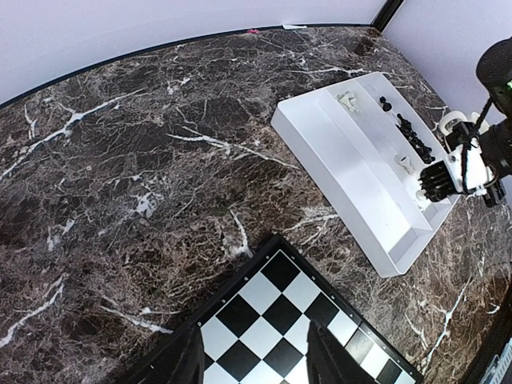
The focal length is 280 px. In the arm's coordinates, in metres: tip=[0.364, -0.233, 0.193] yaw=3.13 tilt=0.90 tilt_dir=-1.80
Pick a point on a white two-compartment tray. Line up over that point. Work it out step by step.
White two-compartment tray: pixel (349, 152)
Spot straight below the gripper: (210, 325)
Offset right in the picture ≈ 0.190 m
Offset up in the picture ≈ 0.225 m
Picture right, in the arm's axes = (cos(yaw), sin(yaw)) = (cos(3.13), sin(3.13)) = (-1.000, 0.012)
Picture up, in the arm's axes = (-sin(yaw), cos(yaw)) = (-0.012, -1.000)
Move = offset right × picture right + offset up × picture up = 0.190 × (-1.000, 0.012) + 0.225 × (-0.012, -1.000) = (-0.193, -0.223) m
Goal = tip + move = (0.364, -0.233) + (-0.193, -0.223) = (0.171, -0.456) m
Length of the move = √((-0.193)² + (-0.223)²) = 0.295 m
Lined up already (within 0.02 m)? 0.295 ≥ 0.02, so no
